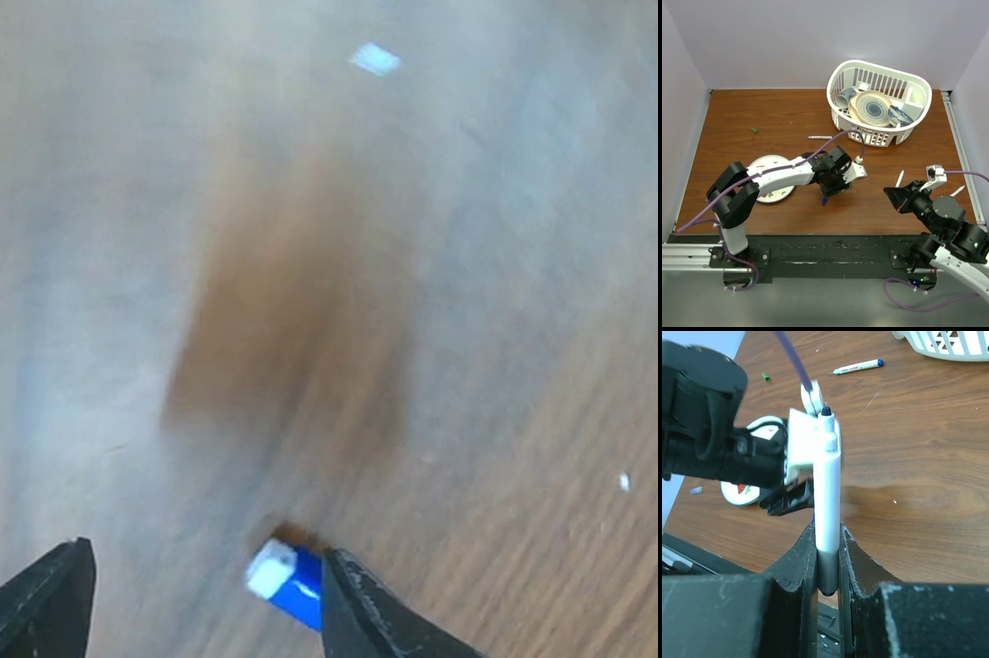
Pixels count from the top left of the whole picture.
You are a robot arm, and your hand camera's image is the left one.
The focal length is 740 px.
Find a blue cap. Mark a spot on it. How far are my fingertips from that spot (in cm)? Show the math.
Where the fingertips would meet: pixel (204, 558), depth ≈ 14.8 cm
Blue cap: pixel (290, 584), depth ≈ 18.5 cm
Ahead = object depth − fingertip depth = 18.5 − 14.8 = 3.7 cm
Right of the fingertips ≈ 2.0 cm
Down from the fingertips ≈ 1.3 cm
Total distance = √(ahead² + right² + down²) = √(3.7² + 2.0² + 1.3²) = 4.4 cm
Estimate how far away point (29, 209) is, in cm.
16.2
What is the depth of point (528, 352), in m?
0.165
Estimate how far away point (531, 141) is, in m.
0.147
